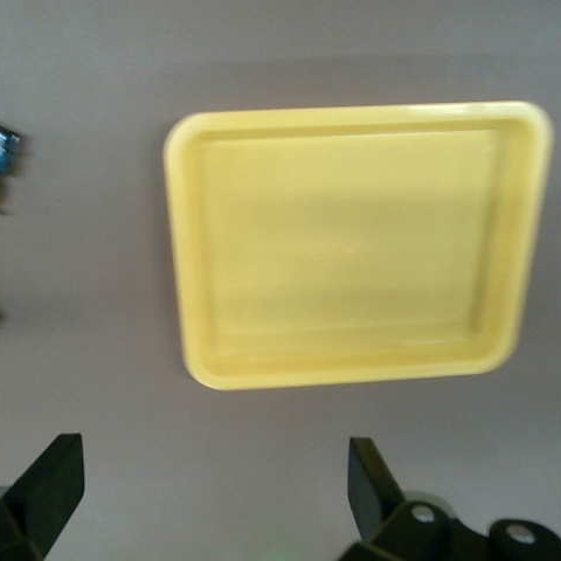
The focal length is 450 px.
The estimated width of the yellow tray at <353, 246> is thirty-four centimetres.
